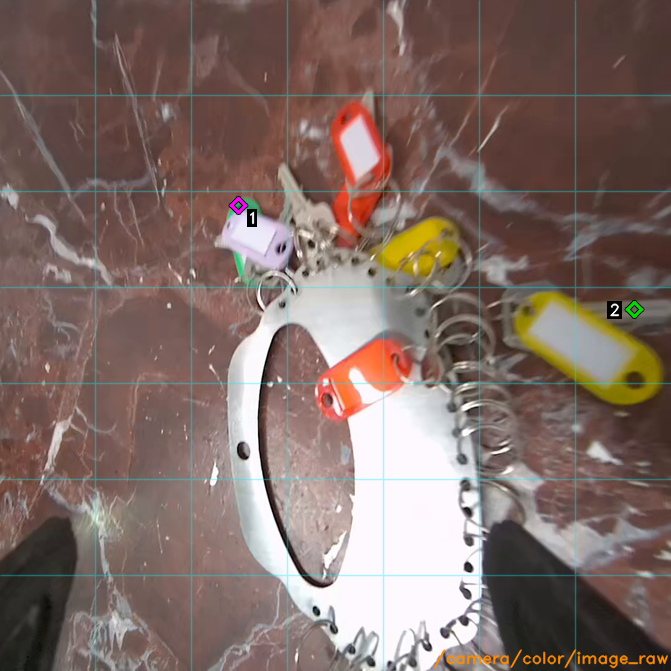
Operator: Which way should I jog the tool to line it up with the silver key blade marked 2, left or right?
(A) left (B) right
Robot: (B)
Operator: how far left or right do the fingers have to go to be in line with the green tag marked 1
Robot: left by 1.7 cm
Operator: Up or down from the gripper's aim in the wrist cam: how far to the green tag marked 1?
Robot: up by 2.0 cm
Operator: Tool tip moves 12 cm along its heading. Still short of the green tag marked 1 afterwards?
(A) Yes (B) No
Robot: (A)
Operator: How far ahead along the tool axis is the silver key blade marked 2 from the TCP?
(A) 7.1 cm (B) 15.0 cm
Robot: (A)
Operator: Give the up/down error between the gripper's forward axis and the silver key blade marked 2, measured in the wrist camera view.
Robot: up by 1.5 cm
